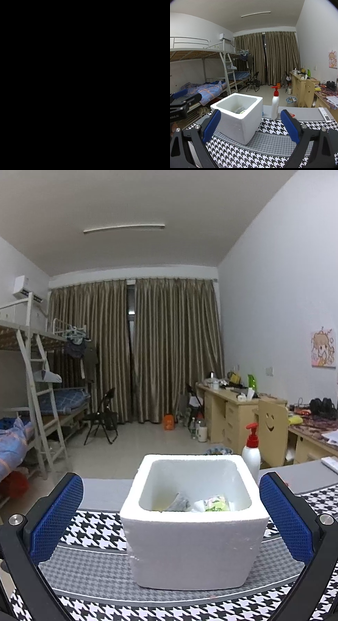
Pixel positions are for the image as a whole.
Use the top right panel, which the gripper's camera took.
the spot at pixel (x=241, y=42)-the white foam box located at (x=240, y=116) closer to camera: The white foam box located at (x=240, y=116).
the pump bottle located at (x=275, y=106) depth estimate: 0.4 m.
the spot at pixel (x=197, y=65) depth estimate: 2.0 m.
